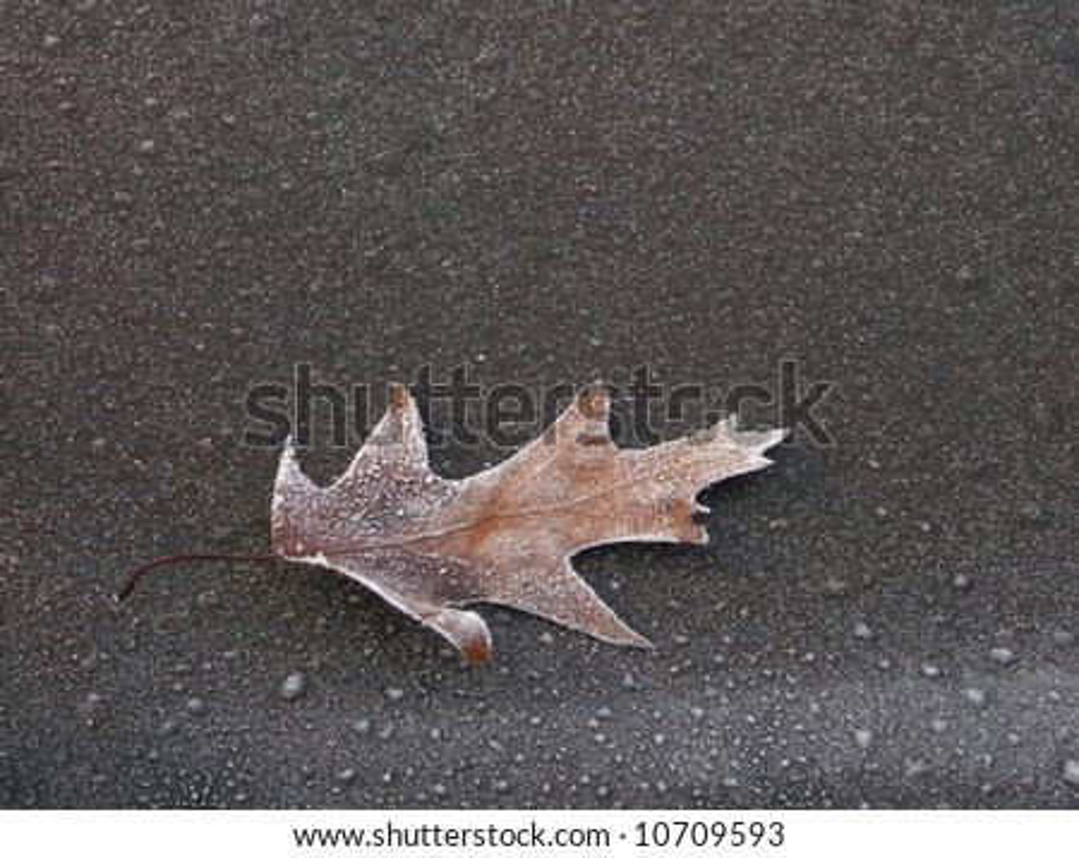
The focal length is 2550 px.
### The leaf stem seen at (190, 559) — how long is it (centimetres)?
I make the leaf stem seen at (190, 559) about 3.8 centimetres.

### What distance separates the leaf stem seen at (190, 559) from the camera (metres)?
It's about 0.625 metres away.

